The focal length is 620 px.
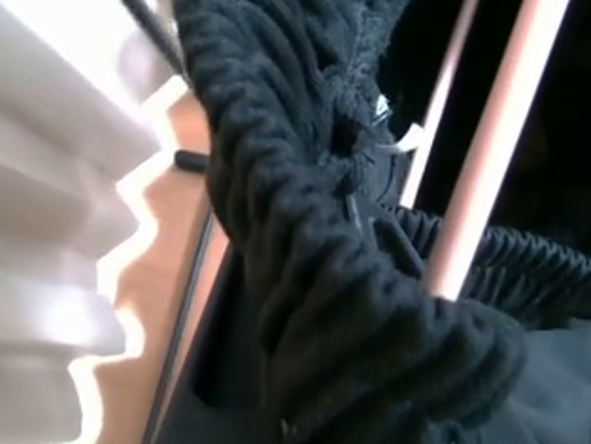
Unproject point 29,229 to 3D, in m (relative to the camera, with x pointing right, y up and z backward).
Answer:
(-0.490, -0.014, -1.113)

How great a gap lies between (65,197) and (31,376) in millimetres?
371

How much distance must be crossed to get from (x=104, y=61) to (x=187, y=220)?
15.32 inches

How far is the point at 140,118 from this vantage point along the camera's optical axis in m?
1.328

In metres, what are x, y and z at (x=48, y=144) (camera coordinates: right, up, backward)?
(-0.451, 0.141, -1.112)

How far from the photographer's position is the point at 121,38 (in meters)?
1.262

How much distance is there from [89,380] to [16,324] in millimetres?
410

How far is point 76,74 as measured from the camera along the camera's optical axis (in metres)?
1.046

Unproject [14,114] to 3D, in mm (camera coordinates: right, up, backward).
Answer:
(-458, 175, -991)

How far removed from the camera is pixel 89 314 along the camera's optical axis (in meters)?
1.233

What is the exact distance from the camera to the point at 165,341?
1346 mm

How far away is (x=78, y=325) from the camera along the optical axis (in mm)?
1173

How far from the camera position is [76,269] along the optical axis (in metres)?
1.271

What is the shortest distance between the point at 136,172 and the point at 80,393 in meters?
0.519

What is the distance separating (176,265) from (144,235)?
109 millimetres

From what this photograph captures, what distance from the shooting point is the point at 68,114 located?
1112 millimetres

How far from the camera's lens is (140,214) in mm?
1427

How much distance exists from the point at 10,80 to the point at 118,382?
0.701 meters
